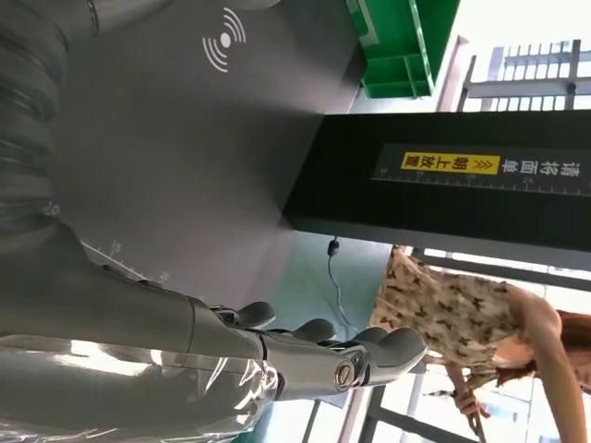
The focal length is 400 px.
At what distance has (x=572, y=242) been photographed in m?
0.257

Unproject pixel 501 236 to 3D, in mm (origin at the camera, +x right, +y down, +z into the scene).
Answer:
(150, 11, 280)

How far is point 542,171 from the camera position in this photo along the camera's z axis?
29.1 cm

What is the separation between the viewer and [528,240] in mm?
271

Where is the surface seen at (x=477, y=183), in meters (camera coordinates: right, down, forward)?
(0.146, -0.031, 0.309)

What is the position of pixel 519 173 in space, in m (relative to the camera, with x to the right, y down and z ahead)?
(0.174, -0.037, 0.297)

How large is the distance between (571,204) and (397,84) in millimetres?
282

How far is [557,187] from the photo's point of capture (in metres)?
0.279

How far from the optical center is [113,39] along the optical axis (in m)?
0.227

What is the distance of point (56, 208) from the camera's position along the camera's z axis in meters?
0.215

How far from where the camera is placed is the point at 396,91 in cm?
50.4

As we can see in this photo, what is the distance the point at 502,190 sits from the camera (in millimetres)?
297

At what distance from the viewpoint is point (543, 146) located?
0.985 ft
